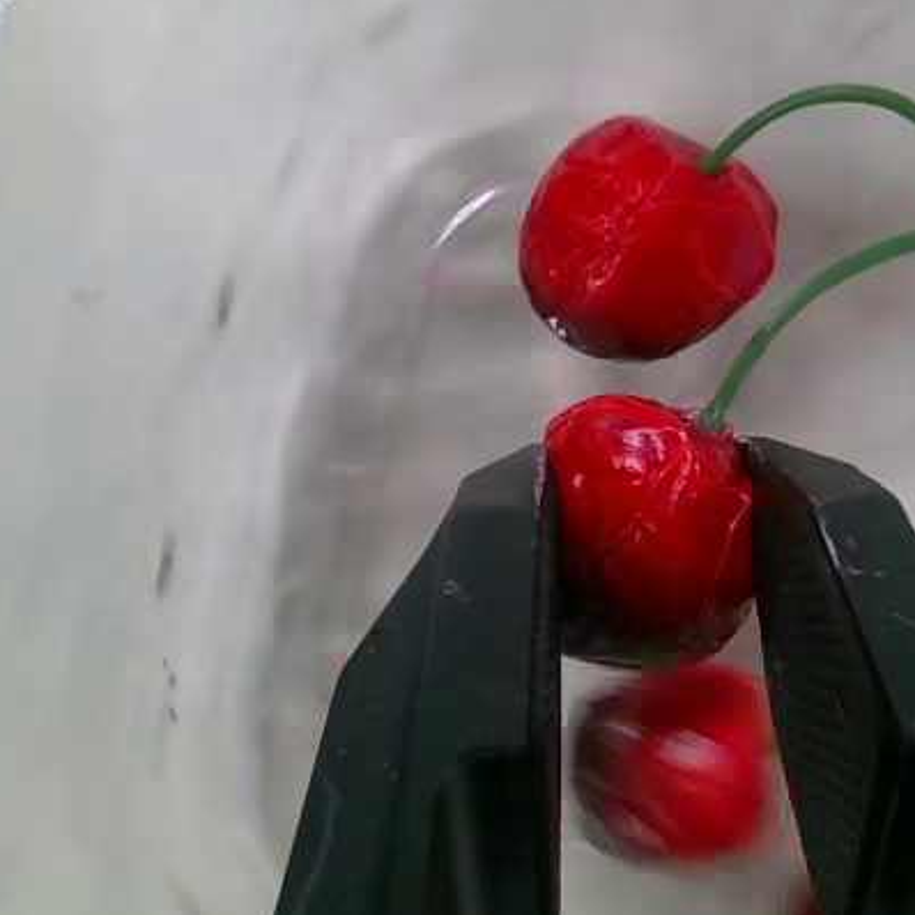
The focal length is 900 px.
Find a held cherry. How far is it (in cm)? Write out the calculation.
Location: (649, 534)
Edges: (639, 399), (676, 651)
Apparent size = √((676 − 639)² + (651 − 399)²) = 255 px
Physical size ≈ 2.6 cm
Distance = focal length × physical size / apparent size = 900 × 2.6 / 255 = 9.2 cm
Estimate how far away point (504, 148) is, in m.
0.139
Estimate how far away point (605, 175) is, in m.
0.104
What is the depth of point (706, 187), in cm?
10.3
